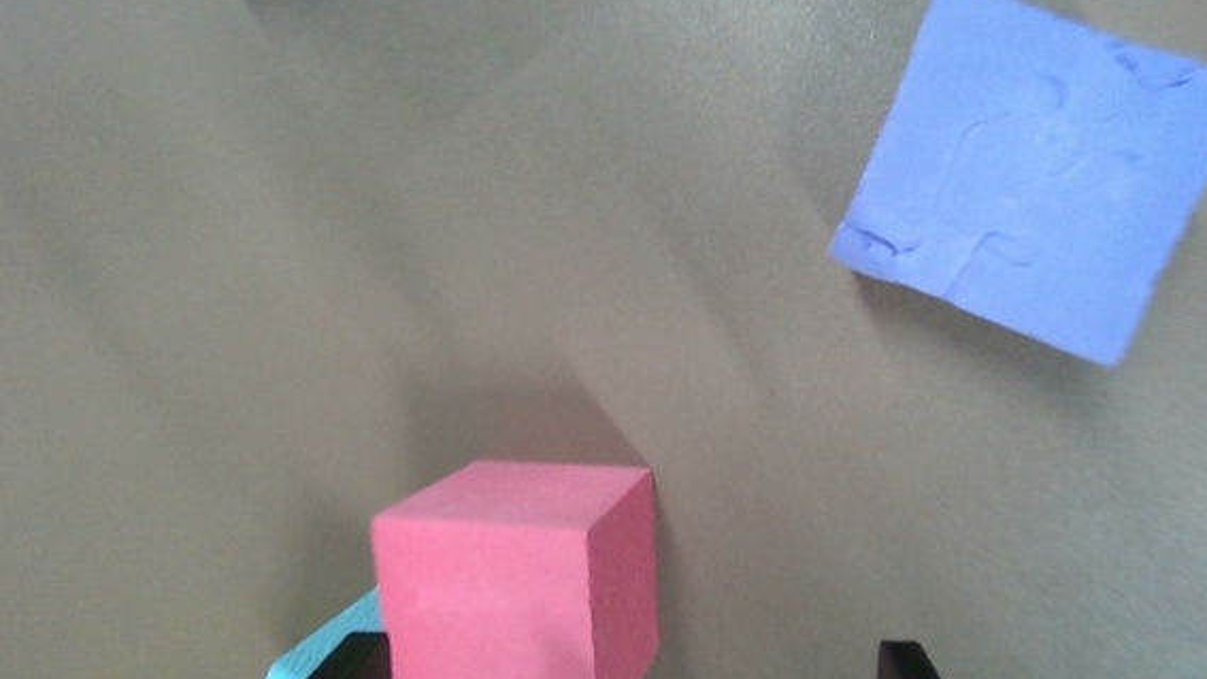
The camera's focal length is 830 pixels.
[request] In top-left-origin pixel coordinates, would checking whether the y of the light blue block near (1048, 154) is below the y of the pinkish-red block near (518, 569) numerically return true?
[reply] yes
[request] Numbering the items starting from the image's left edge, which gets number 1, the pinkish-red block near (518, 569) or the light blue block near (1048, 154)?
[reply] the pinkish-red block
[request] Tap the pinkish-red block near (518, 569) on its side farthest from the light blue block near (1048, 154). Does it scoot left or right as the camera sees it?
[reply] right
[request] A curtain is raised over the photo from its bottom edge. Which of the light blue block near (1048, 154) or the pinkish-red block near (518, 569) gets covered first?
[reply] the pinkish-red block
